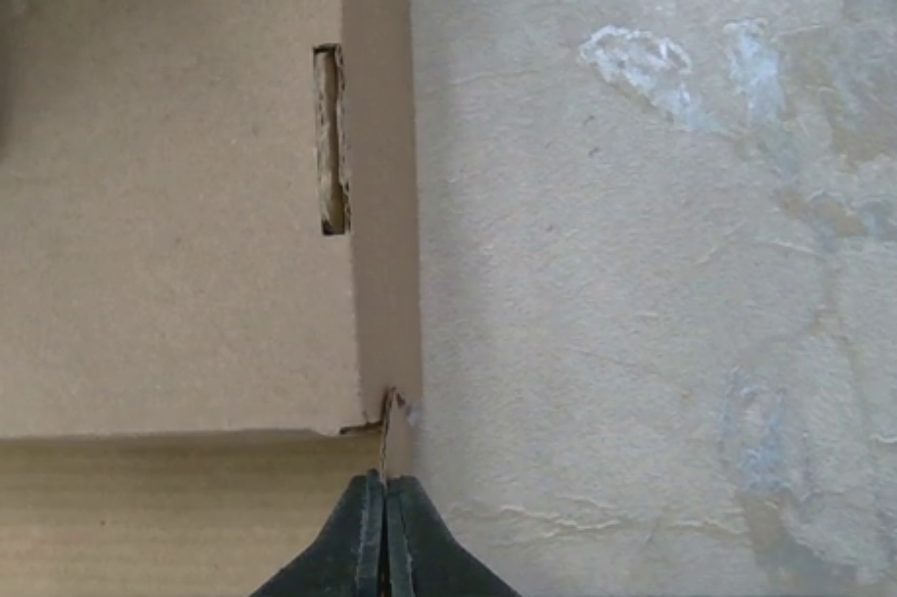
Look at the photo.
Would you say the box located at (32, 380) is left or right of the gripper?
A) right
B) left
B
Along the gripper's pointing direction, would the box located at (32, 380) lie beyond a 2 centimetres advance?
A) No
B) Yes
A
